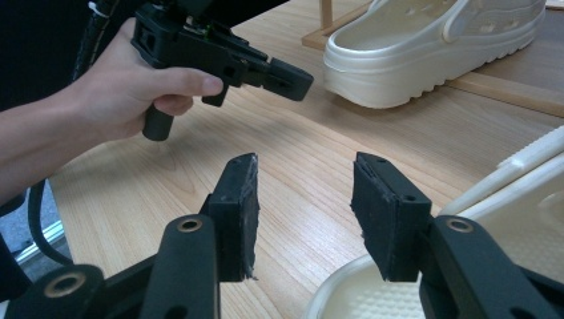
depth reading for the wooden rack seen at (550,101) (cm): 23
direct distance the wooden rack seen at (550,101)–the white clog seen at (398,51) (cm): 13
